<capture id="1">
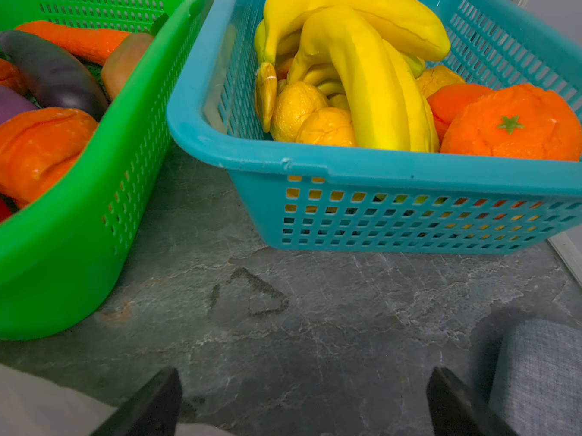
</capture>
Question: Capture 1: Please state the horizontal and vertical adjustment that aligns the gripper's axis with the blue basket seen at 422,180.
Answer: Slide 0.044 meters right and 0.053 meters up.

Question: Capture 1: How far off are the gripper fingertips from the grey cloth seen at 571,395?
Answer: 0.137 meters in a straight line.

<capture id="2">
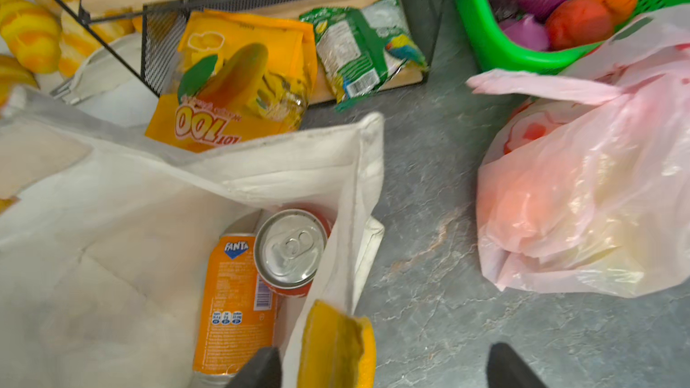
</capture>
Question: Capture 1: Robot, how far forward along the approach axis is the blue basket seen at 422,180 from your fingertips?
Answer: Around 0.035 meters to go.

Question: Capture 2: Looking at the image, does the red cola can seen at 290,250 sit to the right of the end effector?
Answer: No

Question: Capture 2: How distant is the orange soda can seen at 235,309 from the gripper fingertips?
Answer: It's 0.207 meters.

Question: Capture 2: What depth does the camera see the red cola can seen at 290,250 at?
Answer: I'd estimate 0.223 meters.

